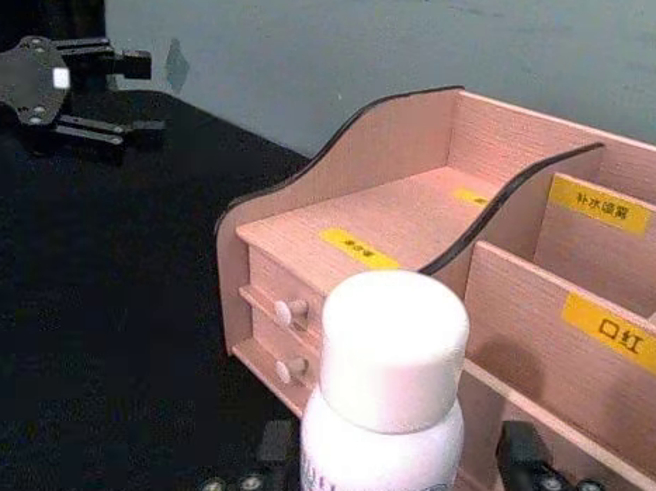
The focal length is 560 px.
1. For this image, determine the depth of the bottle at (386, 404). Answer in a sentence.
Relative to the camera, the bottle at (386, 404) sits at a depth of 12.3 centimetres.
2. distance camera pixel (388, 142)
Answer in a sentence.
Pixel (388, 142) is at a depth of 34.6 centimetres.
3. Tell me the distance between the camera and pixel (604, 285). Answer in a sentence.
Along the camera's viewing axis, pixel (604, 285) is 26.4 centimetres out.
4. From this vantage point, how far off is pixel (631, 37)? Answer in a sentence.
As far as I can tell, pixel (631, 37) is 35.0 centimetres from the camera.
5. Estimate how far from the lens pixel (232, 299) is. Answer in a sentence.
The photo places pixel (232, 299) at a depth of 31.4 centimetres.
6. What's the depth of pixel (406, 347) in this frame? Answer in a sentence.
The z-distance from the camera to pixel (406, 347) is 11.8 centimetres.
